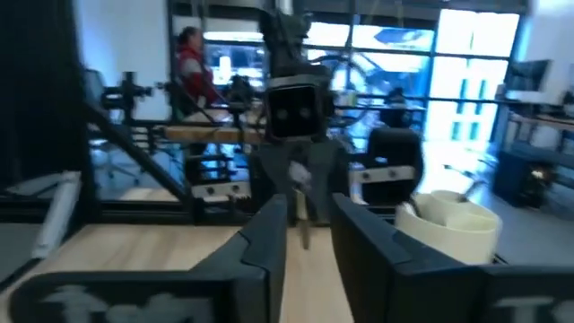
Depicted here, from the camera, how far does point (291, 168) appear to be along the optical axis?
0.202 metres

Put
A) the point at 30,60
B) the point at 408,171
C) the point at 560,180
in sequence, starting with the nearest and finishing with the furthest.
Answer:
the point at 408,171, the point at 30,60, the point at 560,180

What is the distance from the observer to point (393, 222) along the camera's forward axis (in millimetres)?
605

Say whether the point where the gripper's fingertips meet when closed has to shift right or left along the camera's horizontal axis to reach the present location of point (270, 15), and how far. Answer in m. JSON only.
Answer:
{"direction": "left", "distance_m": 0.032}

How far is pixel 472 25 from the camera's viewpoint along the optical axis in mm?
4212

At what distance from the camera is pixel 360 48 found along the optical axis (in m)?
4.245

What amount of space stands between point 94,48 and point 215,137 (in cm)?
264.1

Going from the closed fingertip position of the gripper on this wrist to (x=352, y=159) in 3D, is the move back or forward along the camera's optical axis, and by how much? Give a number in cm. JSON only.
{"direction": "forward", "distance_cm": 12.2}

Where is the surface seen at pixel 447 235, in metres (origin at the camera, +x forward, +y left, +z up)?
(0.426, -0.238, -0.113)

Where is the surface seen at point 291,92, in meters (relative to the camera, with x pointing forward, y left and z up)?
(0.233, -0.005, 0.052)

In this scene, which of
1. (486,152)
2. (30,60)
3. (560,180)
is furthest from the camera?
(486,152)

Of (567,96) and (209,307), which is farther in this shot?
(567,96)

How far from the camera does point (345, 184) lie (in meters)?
0.209

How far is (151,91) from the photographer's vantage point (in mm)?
1811

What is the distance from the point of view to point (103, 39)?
3226mm

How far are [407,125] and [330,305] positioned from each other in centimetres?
452.8

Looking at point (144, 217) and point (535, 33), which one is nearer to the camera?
point (144, 217)

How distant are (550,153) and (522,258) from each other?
146.2 centimetres

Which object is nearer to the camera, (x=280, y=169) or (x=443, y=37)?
(x=280, y=169)

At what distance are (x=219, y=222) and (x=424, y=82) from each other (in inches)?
180.24

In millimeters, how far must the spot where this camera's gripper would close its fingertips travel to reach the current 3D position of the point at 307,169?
90

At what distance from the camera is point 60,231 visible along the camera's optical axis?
49.1cm

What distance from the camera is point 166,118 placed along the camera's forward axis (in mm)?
1698

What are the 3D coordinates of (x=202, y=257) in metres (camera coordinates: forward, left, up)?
(0.478, 0.136, -0.162)

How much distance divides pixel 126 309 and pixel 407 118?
4823mm

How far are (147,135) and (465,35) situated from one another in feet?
15.176

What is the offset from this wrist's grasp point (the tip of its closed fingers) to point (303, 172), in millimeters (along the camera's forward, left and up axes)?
(88, -2, 9)
